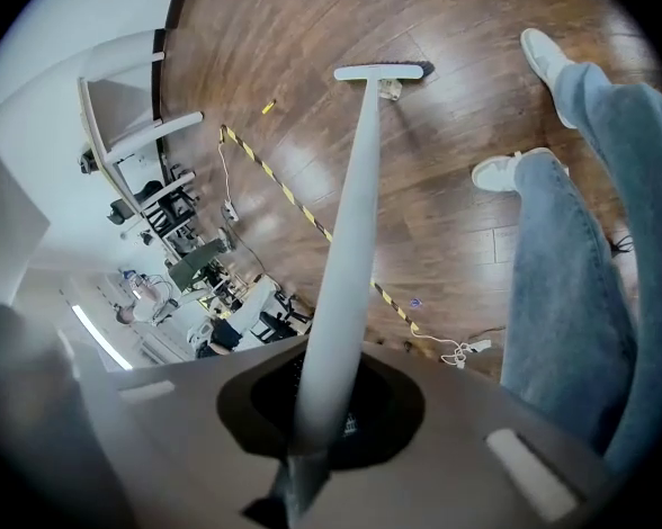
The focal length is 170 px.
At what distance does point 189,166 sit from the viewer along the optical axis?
1.365m

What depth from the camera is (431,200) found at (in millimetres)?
525

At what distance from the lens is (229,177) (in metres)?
1.096

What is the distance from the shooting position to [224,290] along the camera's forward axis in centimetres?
405.0

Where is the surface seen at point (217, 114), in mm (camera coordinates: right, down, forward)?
(-700, -912, 693)

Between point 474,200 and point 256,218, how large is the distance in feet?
4.594

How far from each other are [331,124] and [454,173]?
0.460 m

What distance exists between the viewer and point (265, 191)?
988 millimetres

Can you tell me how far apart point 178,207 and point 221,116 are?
348.2 centimetres

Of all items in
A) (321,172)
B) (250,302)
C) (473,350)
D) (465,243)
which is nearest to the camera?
(465,243)

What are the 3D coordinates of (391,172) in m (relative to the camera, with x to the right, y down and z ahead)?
(0.216, -0.324, 0.535)

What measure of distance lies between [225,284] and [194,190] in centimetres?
335.3

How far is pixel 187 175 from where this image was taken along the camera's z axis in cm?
136.9

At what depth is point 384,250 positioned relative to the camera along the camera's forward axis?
32.05 inches

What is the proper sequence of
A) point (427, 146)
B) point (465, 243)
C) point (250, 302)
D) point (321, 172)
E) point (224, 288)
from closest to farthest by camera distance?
1. point (427, 146)
2. point (465, 243)
3. point (321, 172)
4. point (250, 302)
5. point (224, 288)

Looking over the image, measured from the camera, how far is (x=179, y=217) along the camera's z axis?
2.427 m

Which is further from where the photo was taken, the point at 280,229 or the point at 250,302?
the point at 250,302

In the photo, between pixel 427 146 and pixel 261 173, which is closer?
pixel 427 146

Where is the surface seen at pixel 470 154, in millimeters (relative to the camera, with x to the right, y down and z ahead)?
(411, -314, 356)

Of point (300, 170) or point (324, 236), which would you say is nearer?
point (300, 170)

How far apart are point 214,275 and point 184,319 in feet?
7.066

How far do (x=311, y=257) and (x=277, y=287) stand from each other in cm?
119.2

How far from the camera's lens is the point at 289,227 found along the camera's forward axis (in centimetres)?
111.9
